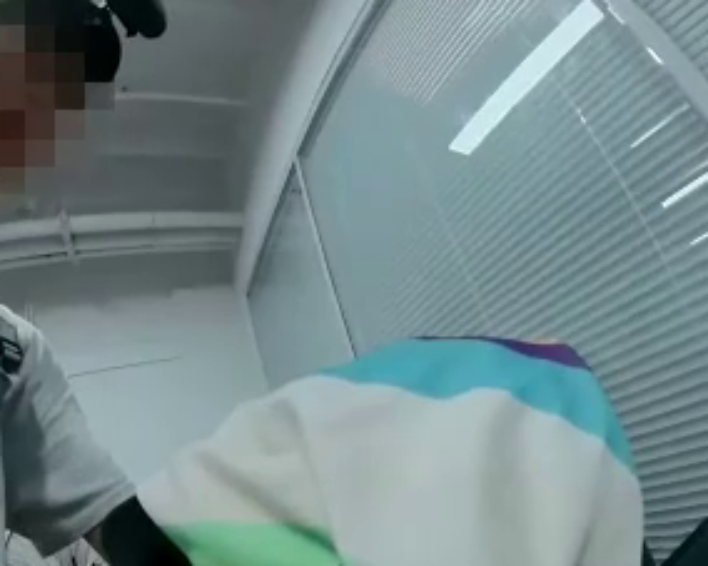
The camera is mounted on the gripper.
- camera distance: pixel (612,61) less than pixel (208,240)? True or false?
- true
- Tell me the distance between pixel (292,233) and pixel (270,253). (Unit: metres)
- roughly 0.31 metres
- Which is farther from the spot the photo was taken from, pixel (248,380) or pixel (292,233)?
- pixel (248,380)
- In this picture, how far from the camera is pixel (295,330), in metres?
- roughly 1.61 metres
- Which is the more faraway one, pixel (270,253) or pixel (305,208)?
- pixel (270,253)
